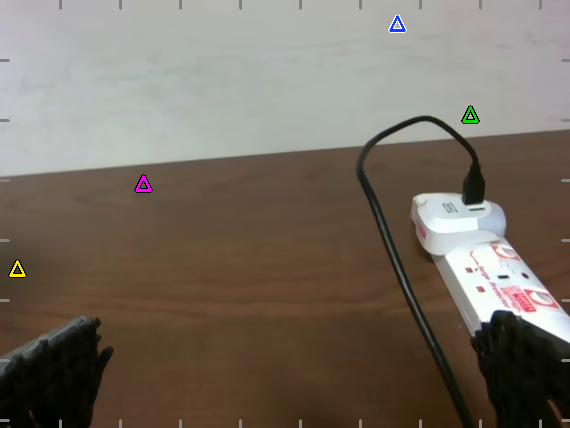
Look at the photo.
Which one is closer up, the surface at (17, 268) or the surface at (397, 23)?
surface at (17, 268)
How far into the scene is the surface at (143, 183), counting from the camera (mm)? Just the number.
582
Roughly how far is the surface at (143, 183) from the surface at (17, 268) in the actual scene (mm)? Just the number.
205
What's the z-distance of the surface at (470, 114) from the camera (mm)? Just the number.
587
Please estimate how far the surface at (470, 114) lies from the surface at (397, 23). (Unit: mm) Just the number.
182
